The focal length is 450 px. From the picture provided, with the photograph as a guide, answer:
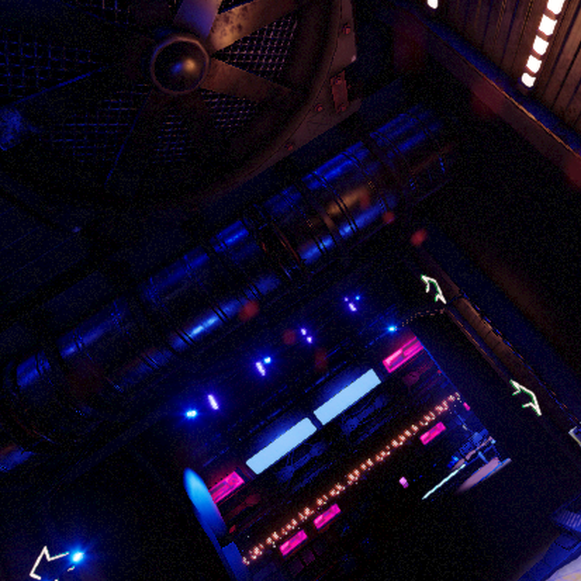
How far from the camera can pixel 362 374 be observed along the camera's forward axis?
93.1 feet

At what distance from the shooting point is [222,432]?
2939 cm

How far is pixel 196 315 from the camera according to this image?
8059 millimetres

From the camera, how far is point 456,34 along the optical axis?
5.67 m

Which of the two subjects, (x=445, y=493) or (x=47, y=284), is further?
(x=445, y=493)

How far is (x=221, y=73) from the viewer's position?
5.39 meters

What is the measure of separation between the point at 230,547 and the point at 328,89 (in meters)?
24.4

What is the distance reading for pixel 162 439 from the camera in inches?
999

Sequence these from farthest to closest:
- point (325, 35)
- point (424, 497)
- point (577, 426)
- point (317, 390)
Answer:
point (424, 497) → point (317, 390) → point (577, 426) → point (325, 35)

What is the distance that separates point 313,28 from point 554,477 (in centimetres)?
1638

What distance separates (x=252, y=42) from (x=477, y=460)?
34811 mm

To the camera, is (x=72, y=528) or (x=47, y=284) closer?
(x=47, y=284)

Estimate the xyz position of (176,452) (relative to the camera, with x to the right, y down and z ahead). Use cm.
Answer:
(-598, 870, 2590)

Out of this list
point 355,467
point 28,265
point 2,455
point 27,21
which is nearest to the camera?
point 27,21

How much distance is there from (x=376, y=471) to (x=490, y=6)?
41.1 m

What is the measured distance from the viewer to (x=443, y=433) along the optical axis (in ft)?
130

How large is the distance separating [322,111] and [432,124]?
8.80 feet

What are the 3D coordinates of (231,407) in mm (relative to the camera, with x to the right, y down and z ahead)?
(-3505, 7257, 29404)

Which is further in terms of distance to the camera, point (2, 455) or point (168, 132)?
point (2, 455)

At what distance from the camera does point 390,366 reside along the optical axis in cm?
2877

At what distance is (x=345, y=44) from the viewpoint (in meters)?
5.74

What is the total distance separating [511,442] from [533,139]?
19065 millimetres

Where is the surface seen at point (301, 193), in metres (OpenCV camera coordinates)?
(0.24, -1.75, 8.00)
